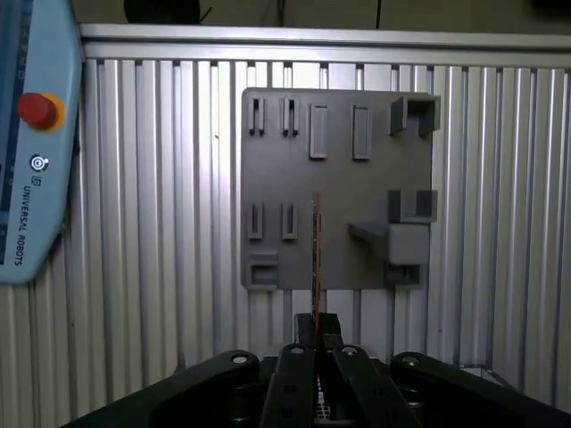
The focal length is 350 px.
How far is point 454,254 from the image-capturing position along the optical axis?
398 millimetres

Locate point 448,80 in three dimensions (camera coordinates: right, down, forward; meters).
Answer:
(0.180, -0.152, 0.388)

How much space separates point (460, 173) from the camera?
39.6 centimetres

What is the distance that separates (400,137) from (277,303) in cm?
22.6

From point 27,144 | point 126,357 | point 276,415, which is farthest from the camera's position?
point 126,357

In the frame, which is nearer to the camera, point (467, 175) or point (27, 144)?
point (27, 144)

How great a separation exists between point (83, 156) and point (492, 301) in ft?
1.59

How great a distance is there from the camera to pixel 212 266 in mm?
386

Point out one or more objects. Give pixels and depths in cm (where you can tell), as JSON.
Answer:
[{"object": "tray", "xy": [338, 125], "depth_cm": 37.5}, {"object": "teach pendant", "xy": [28, 152], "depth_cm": 33.8}, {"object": "ram", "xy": [316, 255]}]

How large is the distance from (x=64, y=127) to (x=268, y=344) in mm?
306

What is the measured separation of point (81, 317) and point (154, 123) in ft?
0.74

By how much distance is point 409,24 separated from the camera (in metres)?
1.22

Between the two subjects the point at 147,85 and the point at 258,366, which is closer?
the point at 258,366

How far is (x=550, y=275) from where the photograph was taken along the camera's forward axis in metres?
0.41

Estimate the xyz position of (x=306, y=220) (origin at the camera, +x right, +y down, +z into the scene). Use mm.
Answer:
(22, 3, 382)

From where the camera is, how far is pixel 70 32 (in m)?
0.34

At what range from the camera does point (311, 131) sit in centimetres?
36.9

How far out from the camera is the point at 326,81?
15.06 inches
